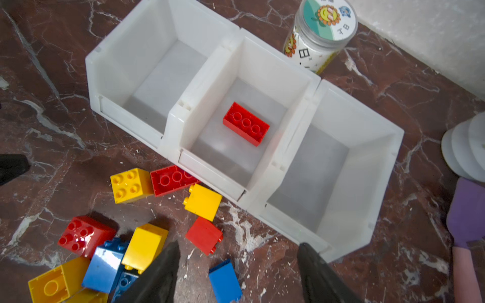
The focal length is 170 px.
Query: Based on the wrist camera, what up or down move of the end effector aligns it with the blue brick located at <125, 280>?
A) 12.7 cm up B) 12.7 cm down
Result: B
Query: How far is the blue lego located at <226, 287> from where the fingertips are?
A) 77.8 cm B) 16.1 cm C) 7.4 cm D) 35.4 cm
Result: B
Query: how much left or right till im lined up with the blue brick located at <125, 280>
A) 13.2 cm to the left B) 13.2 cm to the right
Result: A
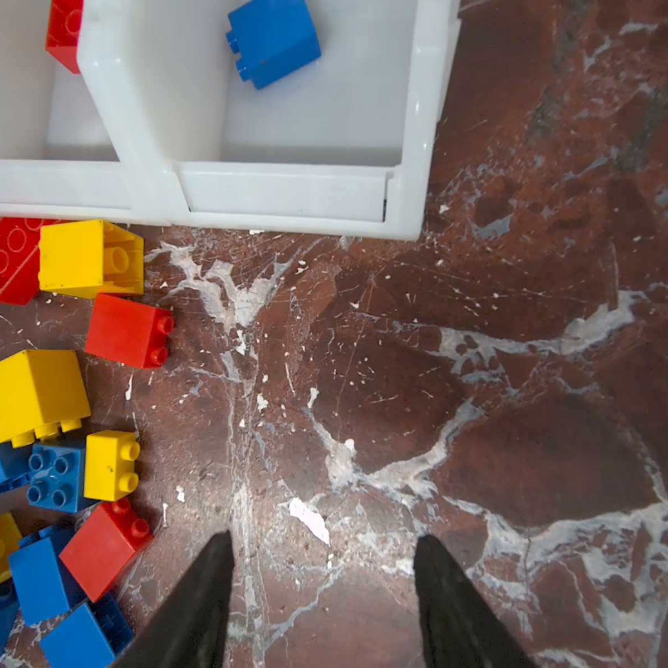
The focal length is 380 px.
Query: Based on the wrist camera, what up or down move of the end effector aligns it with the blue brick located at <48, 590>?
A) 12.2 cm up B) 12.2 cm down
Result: B
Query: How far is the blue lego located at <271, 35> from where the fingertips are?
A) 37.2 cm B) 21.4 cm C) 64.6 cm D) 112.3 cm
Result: B
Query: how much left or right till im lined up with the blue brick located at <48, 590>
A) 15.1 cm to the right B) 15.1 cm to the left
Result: B
